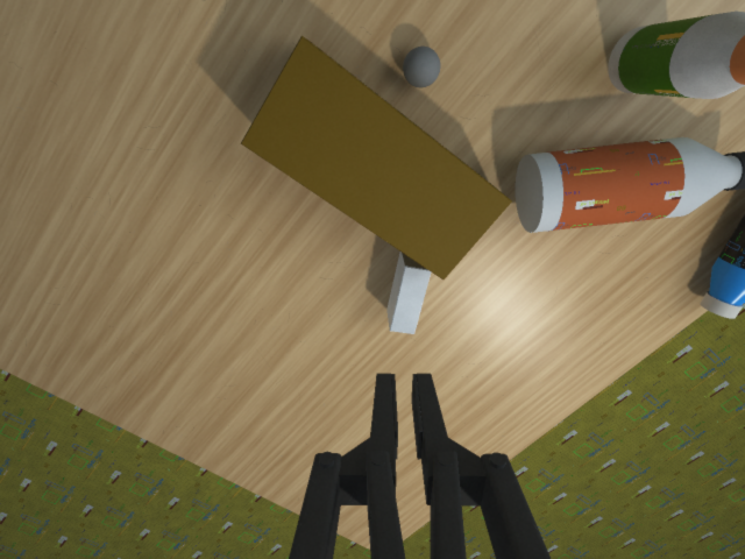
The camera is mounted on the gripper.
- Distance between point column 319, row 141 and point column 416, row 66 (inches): 3.6
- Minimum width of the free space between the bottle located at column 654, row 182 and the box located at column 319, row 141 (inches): 0.9
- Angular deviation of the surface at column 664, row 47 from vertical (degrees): 0
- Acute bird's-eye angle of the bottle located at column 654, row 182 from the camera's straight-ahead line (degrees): 88
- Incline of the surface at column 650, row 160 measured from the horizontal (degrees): 46
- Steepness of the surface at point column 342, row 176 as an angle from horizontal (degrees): 0
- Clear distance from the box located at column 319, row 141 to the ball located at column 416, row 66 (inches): 0.8
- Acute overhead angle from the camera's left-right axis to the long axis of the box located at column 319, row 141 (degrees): 36
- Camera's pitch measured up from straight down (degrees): 26
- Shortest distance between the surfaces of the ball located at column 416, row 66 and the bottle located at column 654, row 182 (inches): 3.7
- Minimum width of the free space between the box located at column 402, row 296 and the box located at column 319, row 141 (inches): 0.2
